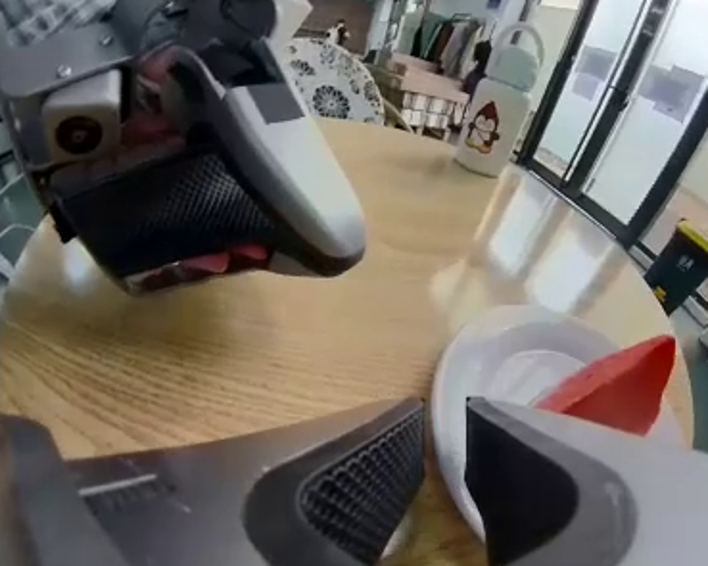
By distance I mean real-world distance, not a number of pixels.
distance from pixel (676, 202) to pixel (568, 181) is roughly 104cm
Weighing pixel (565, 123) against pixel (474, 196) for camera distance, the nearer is pixel (474, 196).
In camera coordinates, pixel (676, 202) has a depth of 119cm.
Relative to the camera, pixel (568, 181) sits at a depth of 211cm.
